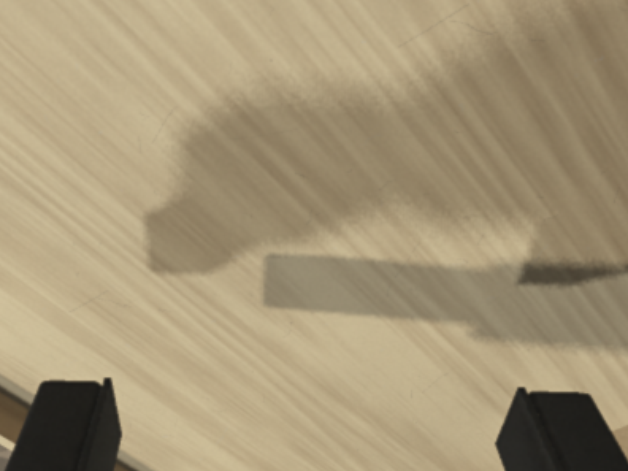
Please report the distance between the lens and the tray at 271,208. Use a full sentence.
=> The distance from the camera to the tray at 271,208 is 13.0 centimetres.
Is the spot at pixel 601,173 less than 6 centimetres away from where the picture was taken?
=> no
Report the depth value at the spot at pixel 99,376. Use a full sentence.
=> Measured from the camera, the spot at pixel 99,376 is 15.7 centimetres away.
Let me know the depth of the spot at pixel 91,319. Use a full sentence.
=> The spot at pixel 91,319 is at a depth of 14.5 centimetres.
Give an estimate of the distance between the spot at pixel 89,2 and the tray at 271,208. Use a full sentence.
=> The distance of the spot at pixel 89,2 from the tray at 271,208 is about 5.5 centimetres.
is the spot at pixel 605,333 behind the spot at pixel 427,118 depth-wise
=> yes
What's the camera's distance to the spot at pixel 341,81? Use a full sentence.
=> Measured from the camera, the spot at pixel 341,81 is 11.4 centimetres away.
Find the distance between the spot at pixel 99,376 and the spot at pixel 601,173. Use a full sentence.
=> The spot at pixel 601,173 lies at a distance from the spot at pixel 99,376 of about 13.4 centimetres.
